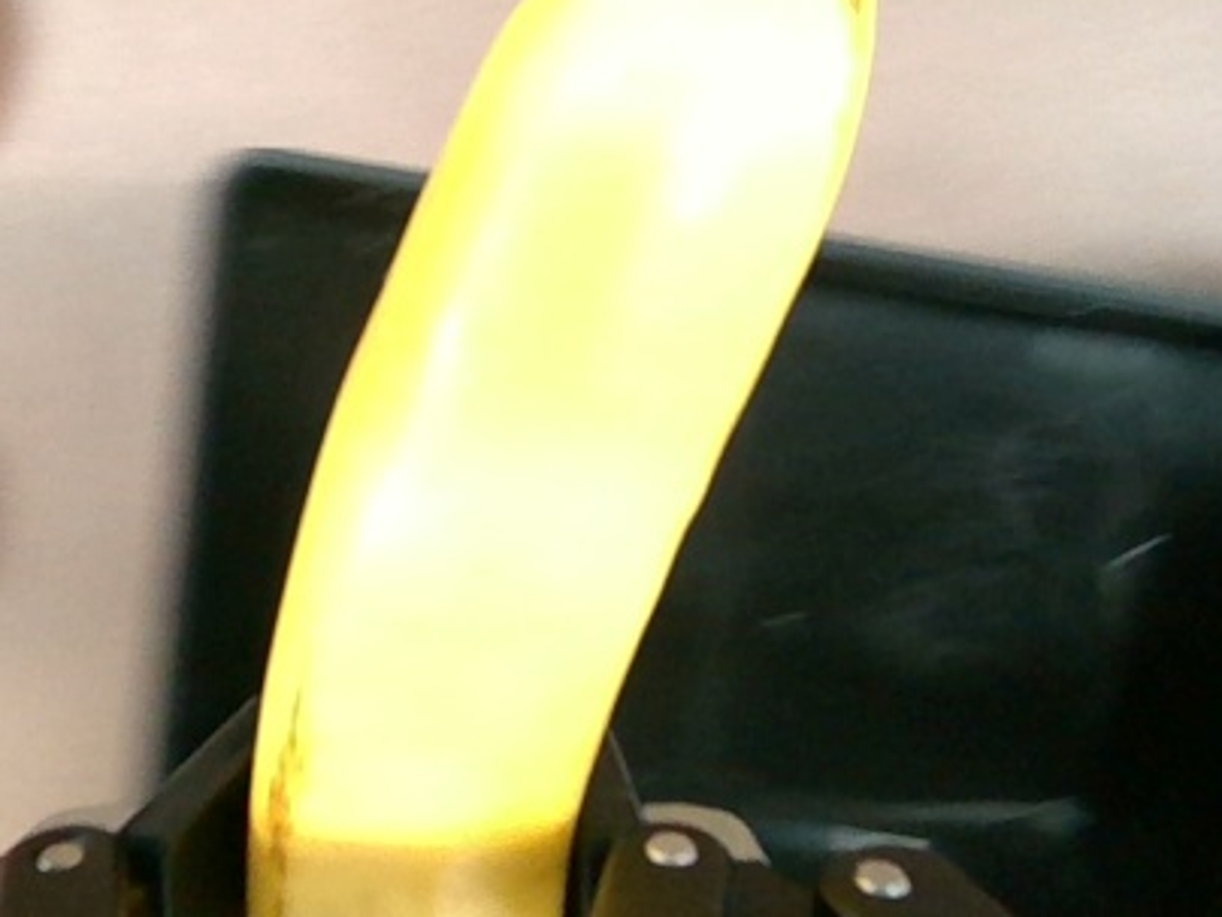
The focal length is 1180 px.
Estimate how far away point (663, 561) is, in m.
0.119
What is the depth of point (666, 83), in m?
0.102
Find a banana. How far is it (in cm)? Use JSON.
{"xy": [618, 222], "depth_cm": 10.4}
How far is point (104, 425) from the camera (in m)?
0.371
